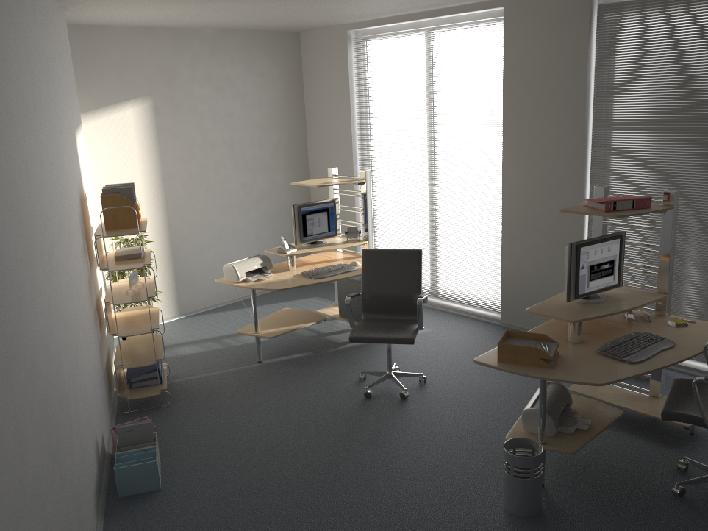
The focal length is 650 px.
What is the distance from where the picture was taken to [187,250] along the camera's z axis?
7.05 meters

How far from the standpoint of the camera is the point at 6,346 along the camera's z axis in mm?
2214

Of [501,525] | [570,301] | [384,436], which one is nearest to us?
[501,525]

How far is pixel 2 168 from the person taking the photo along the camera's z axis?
2.47 m

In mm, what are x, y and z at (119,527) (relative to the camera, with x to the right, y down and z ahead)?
(-1298, 1451, 3614)

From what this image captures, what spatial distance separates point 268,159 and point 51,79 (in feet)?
12.3

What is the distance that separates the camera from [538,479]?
3.48 meters

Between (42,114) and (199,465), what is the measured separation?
231 cm

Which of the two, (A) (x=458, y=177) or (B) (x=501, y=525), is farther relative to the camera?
(A) (x=458, y=177)

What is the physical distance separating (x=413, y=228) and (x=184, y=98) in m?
2.76

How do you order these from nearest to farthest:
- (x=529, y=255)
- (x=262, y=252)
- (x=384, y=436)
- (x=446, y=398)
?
(x=384, y=436)
(x=446, y=398)
(x=529, y=255)
(x=262, y=252)

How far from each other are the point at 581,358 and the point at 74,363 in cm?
282

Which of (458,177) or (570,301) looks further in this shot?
(458,177)

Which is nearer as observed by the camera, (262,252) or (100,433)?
(100,433)

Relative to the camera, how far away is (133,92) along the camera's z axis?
6.37 metres

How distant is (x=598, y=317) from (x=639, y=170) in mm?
1808

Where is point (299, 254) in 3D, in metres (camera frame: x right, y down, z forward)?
(-0.49, -0.10, 5.90)

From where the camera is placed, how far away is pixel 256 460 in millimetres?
4212

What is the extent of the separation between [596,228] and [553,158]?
4.13ft

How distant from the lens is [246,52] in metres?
7.18

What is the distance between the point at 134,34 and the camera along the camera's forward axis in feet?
20.7

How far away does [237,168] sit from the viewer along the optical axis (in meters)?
7.33

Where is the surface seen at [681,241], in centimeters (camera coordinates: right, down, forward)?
(254, -19, 504)
